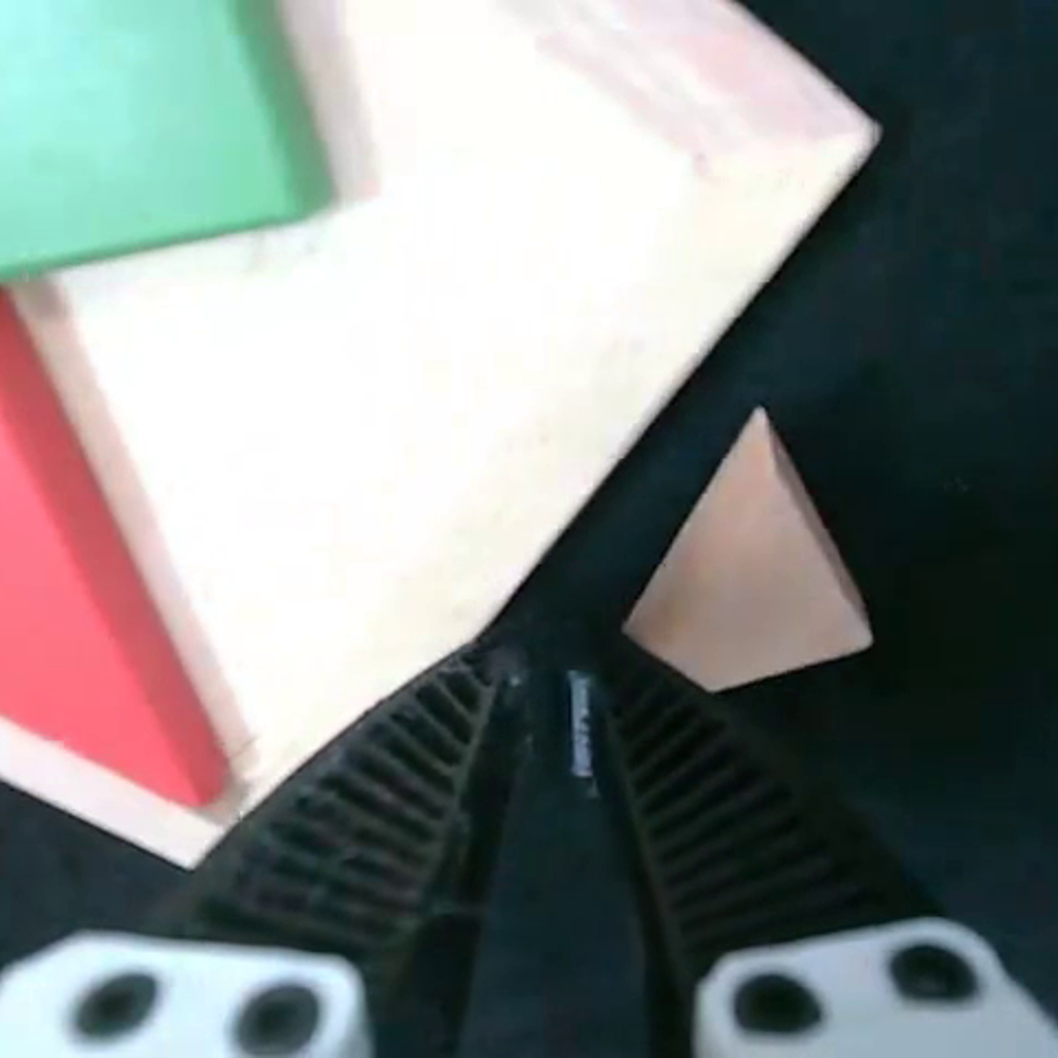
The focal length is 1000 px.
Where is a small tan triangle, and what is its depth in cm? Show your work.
Position in the image: (750, 574)
Edge pixels: (624, 628), (823, 523)
Apparent size = √((823 - 624)² + (628 - 523)²) = 225 px
Real size ≈ 2.6 cm
Depth = focal length × real size / apparent size = 1000 × 2.6 / 225 = 11.6 cm
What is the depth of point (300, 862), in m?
0.088
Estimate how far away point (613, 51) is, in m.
0.085
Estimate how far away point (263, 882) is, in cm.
8.6
